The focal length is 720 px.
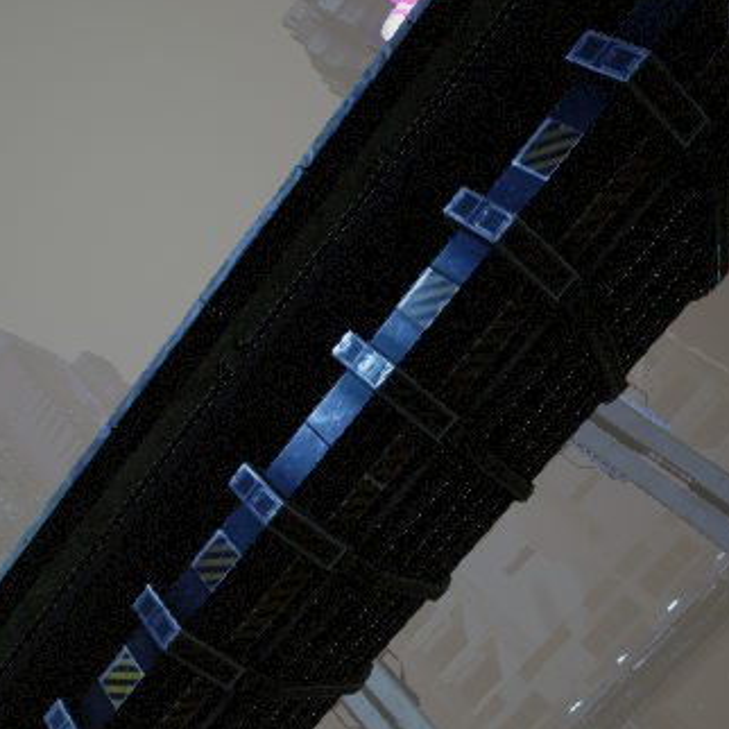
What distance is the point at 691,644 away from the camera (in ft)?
155

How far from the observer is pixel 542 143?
5.71 meters

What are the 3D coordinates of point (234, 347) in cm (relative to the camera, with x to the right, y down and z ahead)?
(-110, -11, 604)

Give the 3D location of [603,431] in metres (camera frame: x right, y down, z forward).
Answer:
(8.86, 2.71, 28.01)

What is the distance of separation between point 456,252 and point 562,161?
37.0 inches

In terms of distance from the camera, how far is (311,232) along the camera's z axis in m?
6.20

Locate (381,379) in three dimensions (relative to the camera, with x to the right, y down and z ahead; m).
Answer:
(0.10, 0.14, 5.44)

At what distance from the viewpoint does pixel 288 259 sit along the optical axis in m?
6.18

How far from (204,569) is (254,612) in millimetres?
540

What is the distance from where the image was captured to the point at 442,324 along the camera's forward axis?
5699 mm

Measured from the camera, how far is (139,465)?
624 centimetres

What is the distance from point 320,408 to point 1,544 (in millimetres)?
79786

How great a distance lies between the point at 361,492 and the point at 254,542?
94cm

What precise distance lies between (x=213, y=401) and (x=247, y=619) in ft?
5.92

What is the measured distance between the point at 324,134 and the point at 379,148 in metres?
0.65

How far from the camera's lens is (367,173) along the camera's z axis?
6.33 meters

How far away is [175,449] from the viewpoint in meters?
5.93

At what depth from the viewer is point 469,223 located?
5.59 metres
